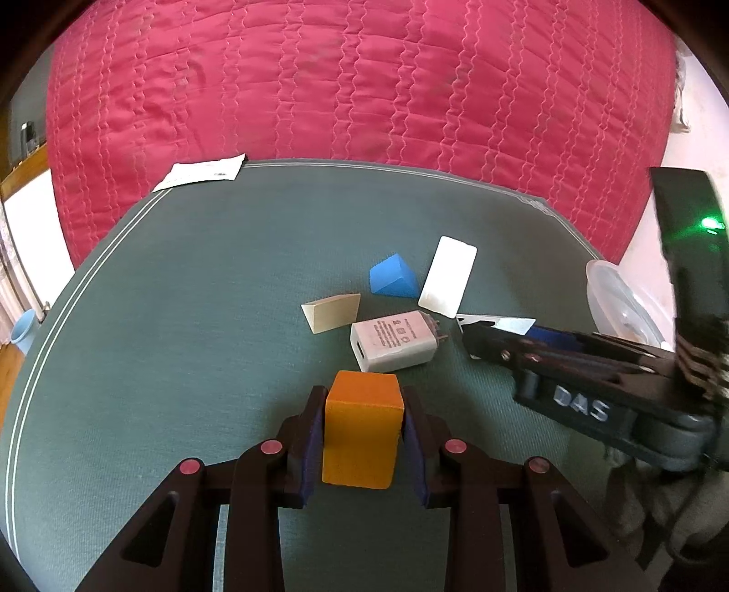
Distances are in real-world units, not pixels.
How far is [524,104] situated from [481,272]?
1.455ft

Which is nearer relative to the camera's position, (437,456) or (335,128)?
(437,456)

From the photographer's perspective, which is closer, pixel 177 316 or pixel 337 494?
pixel 337 494

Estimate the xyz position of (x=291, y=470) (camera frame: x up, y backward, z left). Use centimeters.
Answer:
(-4.2, -6.8, 2.1)

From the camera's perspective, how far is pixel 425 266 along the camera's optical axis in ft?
0.802

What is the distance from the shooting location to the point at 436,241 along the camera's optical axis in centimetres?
27.9

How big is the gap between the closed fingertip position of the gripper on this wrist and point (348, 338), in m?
0.055

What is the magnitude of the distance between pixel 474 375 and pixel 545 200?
1.902 ft

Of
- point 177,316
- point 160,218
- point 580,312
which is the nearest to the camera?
point 177,316

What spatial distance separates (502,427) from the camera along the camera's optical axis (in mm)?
146

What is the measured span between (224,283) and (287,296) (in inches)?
2.15

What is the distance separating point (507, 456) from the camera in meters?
0.134

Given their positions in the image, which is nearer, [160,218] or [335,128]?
[160,218]

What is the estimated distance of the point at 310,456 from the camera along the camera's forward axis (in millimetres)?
77

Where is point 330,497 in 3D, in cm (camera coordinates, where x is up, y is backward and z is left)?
(-8.3, -11.2, 1.7)

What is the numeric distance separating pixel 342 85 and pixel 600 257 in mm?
543

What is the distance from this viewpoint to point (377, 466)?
104 mm

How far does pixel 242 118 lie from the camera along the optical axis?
35.6 centimetres

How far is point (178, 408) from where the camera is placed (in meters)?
0.128

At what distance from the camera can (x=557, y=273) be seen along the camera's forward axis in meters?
0.286

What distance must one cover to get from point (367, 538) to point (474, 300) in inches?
7.56

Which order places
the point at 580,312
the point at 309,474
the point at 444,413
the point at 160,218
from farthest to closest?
1. the point at 160,218
2. the point at 580,312
3. the point at 444,413
4. the point at 309,474

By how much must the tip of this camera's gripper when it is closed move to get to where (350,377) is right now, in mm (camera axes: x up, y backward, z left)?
(9, 6, 7)

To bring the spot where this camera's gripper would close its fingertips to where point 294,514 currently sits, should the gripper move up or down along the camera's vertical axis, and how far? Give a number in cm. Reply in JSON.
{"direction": "down", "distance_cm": 5.5}

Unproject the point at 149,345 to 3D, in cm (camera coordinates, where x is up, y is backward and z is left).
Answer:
(-1.7, -15.1, 14.9)

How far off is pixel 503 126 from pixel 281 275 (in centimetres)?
51.8

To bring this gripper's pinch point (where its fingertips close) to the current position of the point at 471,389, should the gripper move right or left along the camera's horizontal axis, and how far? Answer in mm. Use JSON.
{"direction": "right", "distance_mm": 66}
